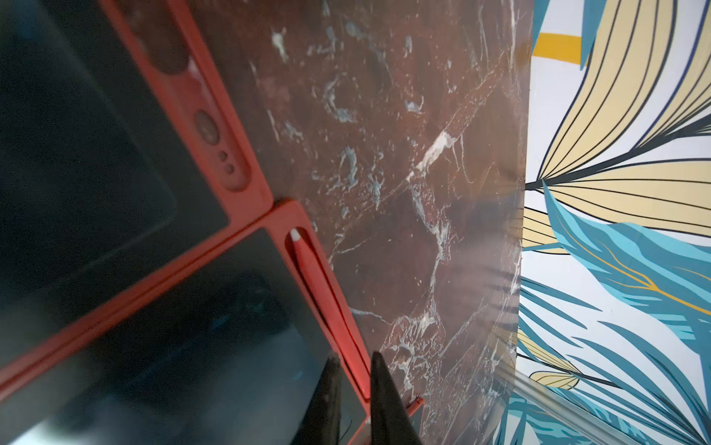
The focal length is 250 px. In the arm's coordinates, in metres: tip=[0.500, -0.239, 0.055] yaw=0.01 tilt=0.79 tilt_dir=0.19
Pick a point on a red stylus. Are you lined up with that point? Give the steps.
Red stylus: at (317, 280)
Going straight down, the gripper lands at: (315, 327)
Offset right in the image ≈ 0.002 m
Offset up in the image ≈ 0.021 m
Image right, in the arm's axes = (cos(yaw), sin(yaw)) = (cos(0.01), sin(0.01)) = (1.000, 0.010)
Image up, in the arm's axes = (-sin(yaw), cos(yaw)) = (-0.010, 1.000)
Move = offset right * image right + offset up * image up = 0.002 * (1.000, 0.010) + 0.021 * (-0.010, 1.000) = (0.002, 0.021) m
Goal = tip + move = (0.500, -0.239) + (0.002, 0.021) = (0.502, -0.218) m
Length of the move = sqrt(0.002^2 + 0.021^2) = 0.021 m
Lined up (within 0.02 m)? 0.021 >= 0.02, so no
